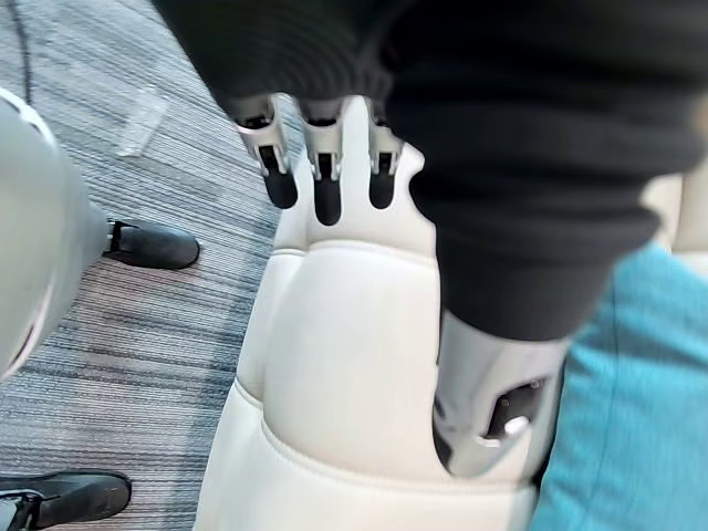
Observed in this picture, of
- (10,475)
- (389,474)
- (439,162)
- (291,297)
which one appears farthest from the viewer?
(10,475)

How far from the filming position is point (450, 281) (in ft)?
0.221

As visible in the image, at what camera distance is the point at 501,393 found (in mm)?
71

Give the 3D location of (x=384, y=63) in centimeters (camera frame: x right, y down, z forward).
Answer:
(0.4, -3.8, 6.0)

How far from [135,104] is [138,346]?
1.277 ft

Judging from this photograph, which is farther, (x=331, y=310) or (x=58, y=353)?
(x=58, y=353)

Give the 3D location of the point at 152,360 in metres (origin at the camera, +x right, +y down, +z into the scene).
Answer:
(-0.345, 0.140, 0.544)

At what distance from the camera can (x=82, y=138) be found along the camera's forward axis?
50.6 centimetres

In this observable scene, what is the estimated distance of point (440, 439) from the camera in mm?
89

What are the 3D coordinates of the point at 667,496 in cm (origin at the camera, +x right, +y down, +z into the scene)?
(24.7, 18.2, 27.0)

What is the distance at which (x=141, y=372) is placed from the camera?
21.14 inches

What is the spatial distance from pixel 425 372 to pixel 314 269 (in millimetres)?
141

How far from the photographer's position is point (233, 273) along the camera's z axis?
60.8 centimetres

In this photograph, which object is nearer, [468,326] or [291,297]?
[468,326]

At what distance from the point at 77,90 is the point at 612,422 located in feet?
2.618

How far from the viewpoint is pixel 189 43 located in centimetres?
6.8

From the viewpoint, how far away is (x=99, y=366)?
1.677 feet

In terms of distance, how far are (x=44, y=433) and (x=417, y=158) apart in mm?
634

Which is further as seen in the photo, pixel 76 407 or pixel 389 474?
pixel 76 407

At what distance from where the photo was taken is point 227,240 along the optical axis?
0.602 meters

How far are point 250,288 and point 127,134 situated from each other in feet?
1.019

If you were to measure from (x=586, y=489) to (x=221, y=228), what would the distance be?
1.993 ft

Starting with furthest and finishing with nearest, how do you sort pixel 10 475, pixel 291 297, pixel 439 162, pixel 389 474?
pixel 10 475, pixel 291 297, pixel 389 474, pixel 439 162
